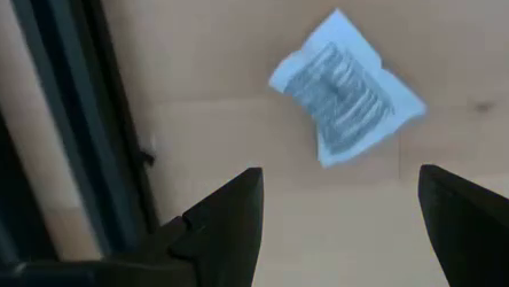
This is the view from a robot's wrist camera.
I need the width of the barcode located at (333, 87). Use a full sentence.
The span of the barcode located at (333, 87) from edge to edge is 0.038 m.
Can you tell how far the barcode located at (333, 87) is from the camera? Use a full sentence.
The picture puts the barcode located at (333, 87) at a depth of 0.145 m.
